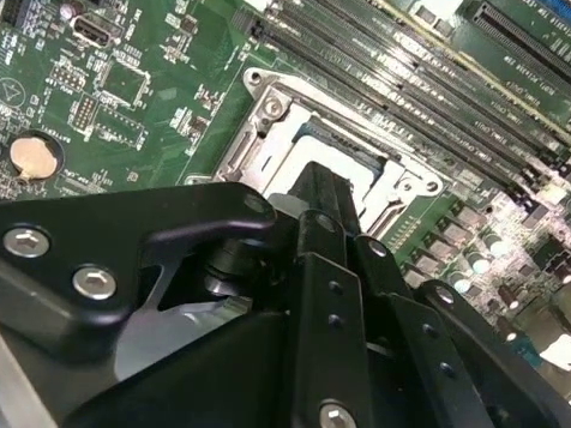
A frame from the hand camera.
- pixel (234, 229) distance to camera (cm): 10.3
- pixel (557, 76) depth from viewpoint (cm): 18.8
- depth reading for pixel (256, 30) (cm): 17.5
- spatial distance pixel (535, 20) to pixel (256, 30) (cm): 11.2
